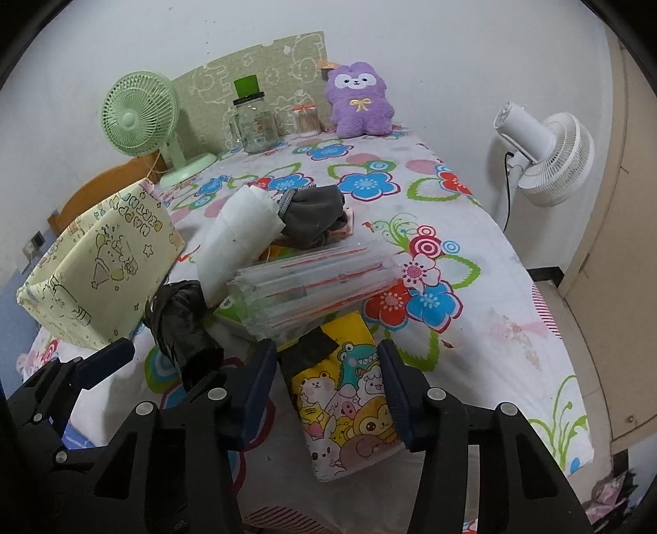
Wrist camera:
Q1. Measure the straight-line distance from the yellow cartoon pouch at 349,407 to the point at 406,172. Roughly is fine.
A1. 300 mm

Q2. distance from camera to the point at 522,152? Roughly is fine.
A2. 417 mm

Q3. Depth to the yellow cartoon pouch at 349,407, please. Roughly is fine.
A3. 98 mm

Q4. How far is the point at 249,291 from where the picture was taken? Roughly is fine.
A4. 131 mm

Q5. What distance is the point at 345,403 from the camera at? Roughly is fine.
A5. 99 mm

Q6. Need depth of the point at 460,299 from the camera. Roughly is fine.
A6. 153 mm

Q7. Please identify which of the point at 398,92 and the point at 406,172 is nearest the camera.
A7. the point at 406,172

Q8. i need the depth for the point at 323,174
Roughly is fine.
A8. 332 mm

